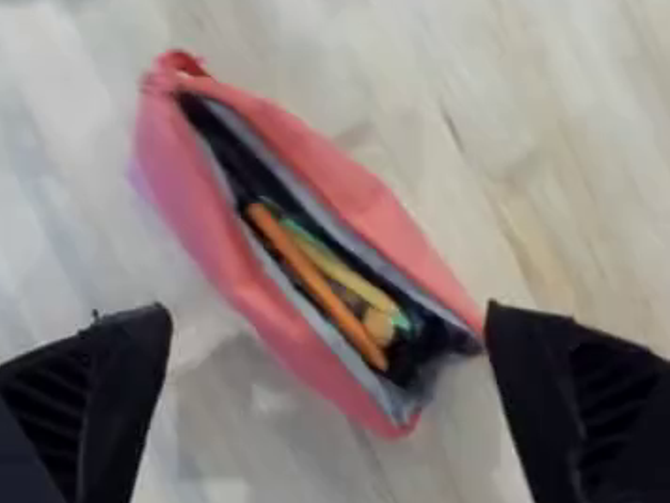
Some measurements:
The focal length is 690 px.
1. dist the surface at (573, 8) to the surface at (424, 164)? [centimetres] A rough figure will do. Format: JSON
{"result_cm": 14}
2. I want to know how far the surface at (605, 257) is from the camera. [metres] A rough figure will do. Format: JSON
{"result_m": 0.43}
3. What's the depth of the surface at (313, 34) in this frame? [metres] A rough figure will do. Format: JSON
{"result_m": 0.43}
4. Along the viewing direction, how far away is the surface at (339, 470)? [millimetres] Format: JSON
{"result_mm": 411}
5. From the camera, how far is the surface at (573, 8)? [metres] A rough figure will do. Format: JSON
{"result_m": 0.44}
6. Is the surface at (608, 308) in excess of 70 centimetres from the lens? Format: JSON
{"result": false}
